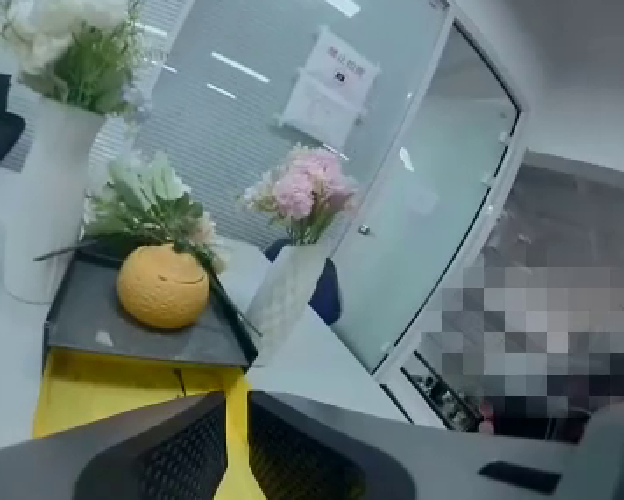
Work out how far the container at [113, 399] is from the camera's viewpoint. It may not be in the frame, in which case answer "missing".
approx. 6.9 inches

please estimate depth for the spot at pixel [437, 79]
approx. 72.6 inches

